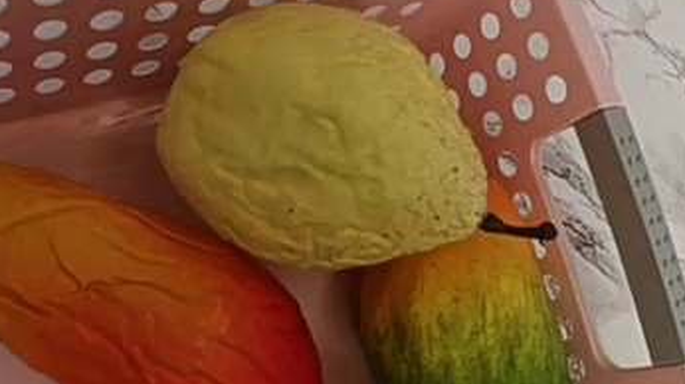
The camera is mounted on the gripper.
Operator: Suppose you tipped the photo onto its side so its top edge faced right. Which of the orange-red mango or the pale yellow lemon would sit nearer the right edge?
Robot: The pale yellow lemon.
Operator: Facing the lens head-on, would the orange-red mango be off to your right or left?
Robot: Right.
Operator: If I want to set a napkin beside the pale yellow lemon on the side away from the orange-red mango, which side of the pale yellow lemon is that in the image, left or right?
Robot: Right.
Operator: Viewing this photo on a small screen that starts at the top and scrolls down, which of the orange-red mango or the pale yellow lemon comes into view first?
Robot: The pale yellow lemon.
